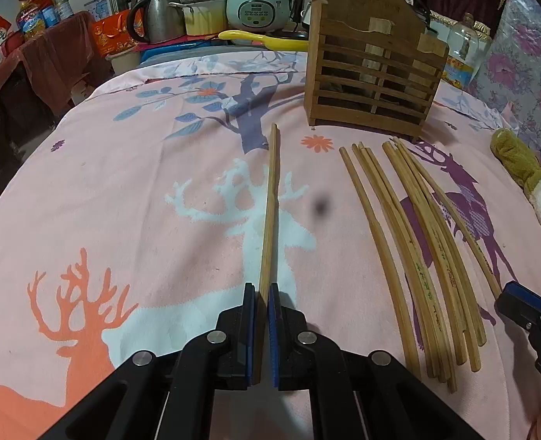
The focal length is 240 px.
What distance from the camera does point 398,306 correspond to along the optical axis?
12.3 centimetres

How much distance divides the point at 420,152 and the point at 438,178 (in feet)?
0.142

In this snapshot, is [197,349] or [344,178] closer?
[197,349]

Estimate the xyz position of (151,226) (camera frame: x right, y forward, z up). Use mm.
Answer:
(-79, 147, -4)

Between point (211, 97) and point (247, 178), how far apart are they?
0.532 ft

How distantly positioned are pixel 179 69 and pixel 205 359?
447mm

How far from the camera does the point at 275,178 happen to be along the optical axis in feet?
0.586

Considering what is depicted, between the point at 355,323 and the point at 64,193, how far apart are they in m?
0.260

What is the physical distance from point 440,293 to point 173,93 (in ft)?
1.221

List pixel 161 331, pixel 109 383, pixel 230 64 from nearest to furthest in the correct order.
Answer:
pixel 109 383, pixel 161 331, pixel 230 64

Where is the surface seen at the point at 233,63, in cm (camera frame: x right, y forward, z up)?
(-6.4, 36.6, 28.7)

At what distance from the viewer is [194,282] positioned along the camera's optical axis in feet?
0.414

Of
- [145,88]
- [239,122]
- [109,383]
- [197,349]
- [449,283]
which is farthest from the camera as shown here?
[145,88]

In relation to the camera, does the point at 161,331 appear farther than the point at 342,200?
No

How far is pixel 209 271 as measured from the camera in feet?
0.429

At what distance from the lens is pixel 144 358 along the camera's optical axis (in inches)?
2.37

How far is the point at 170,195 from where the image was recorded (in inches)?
6.46

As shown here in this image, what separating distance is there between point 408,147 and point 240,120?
7.42 inches

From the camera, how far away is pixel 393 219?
0.161 metres

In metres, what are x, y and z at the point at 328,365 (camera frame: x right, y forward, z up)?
(0.018, 0.062, -0.044)

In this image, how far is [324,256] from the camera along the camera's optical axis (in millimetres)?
142

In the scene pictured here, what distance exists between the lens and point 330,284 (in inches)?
5.15

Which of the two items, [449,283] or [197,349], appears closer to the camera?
[197,349]
